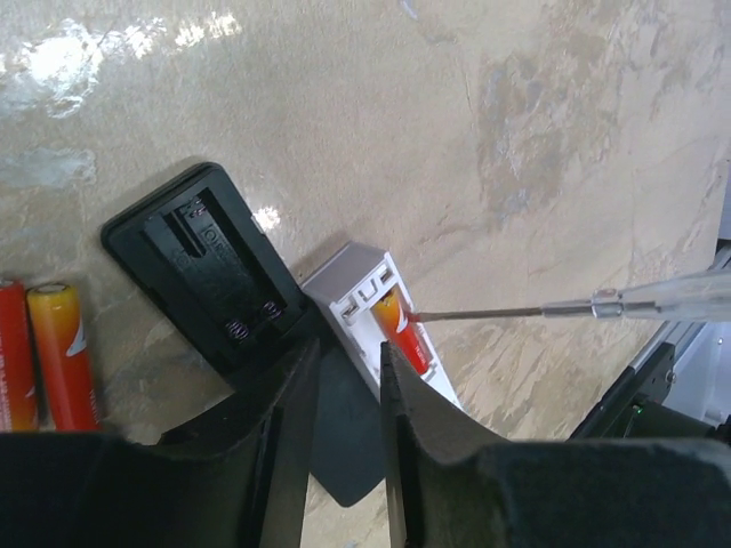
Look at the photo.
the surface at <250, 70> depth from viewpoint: 13.0 centimetres
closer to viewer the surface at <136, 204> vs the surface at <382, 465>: the surface at <136, 204>
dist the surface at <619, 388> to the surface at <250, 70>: 40.7 centimetres
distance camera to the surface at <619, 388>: 40.0 centimetres
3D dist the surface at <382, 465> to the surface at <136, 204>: 14.5 centimetres
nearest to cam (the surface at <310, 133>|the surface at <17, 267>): the surface at <17, 267>
